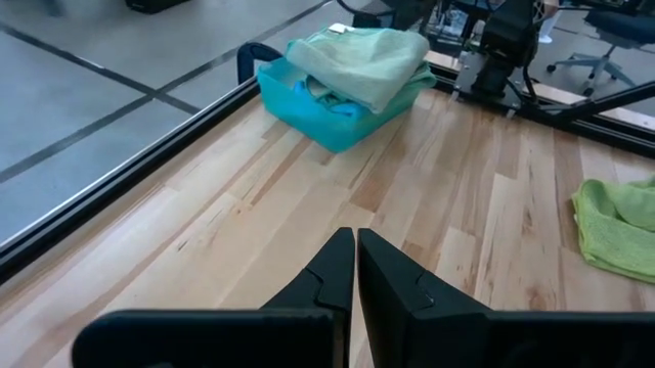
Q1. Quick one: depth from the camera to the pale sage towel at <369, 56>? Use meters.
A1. 0.531

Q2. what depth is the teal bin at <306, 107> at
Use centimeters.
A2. 48.3

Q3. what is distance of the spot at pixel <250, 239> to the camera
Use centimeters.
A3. 36.8

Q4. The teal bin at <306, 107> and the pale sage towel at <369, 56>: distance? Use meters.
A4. 0.144

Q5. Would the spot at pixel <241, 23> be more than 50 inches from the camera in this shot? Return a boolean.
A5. true

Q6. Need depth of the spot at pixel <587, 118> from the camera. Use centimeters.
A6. 61.5

